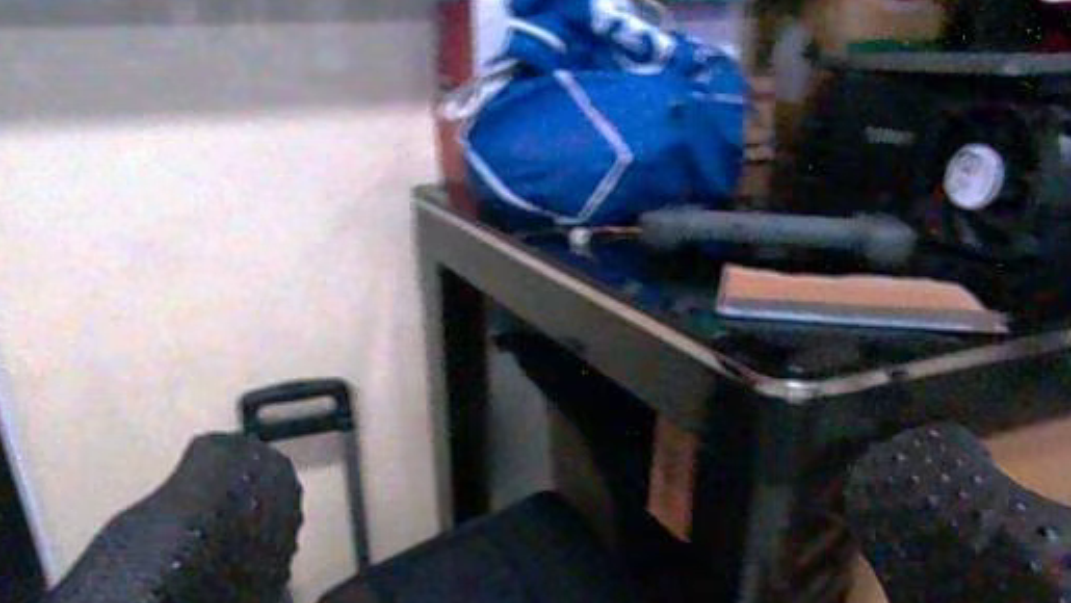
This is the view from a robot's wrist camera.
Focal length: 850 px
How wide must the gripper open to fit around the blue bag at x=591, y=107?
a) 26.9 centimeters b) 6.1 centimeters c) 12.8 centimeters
a)
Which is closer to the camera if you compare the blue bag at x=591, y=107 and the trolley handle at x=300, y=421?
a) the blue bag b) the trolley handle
a)
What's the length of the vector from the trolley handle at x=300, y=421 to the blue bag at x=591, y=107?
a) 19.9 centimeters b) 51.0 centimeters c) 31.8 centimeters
b)
